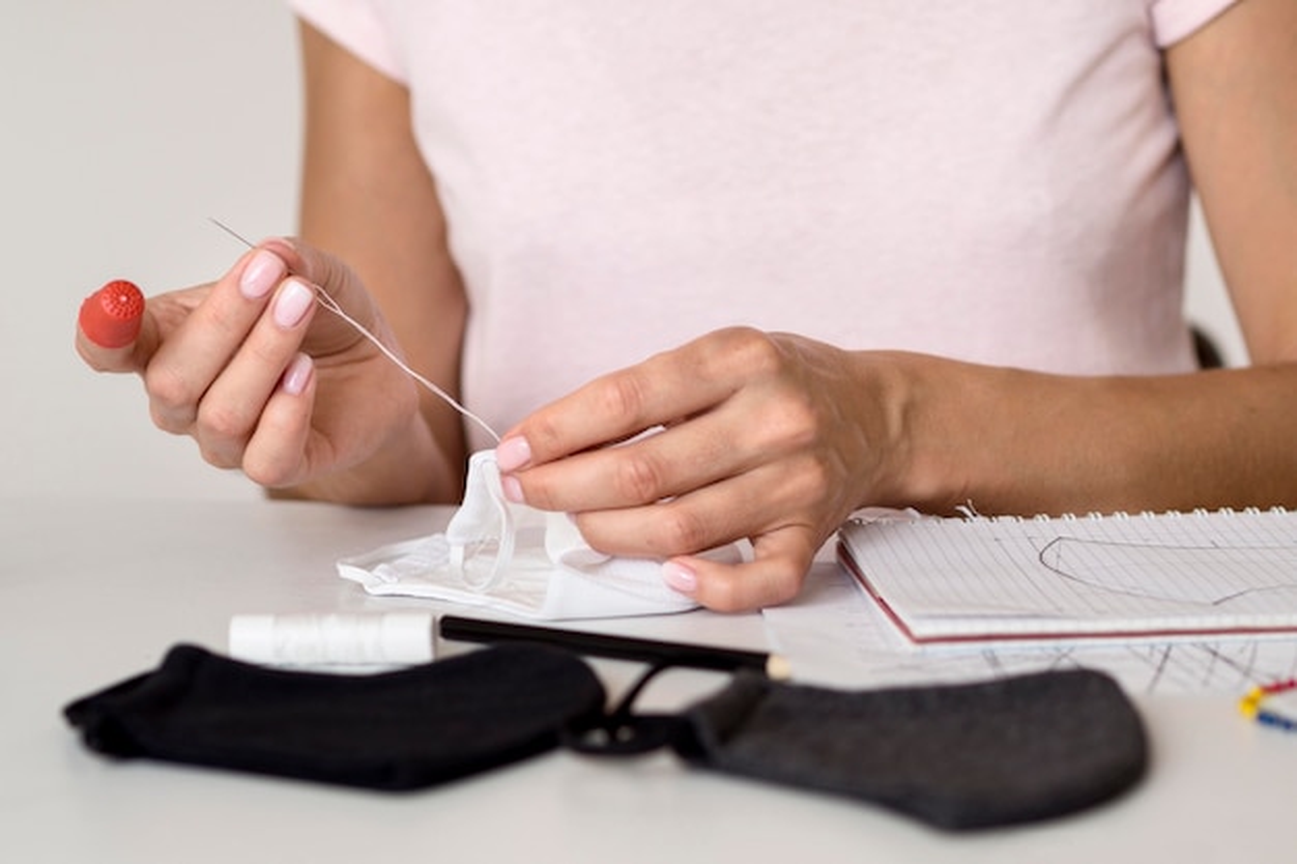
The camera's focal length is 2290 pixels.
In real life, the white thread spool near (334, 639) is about 0.070 metres long.
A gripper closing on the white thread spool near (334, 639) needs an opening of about 0.017 metres.
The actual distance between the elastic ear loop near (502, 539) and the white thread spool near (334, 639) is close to 0.126 metres.
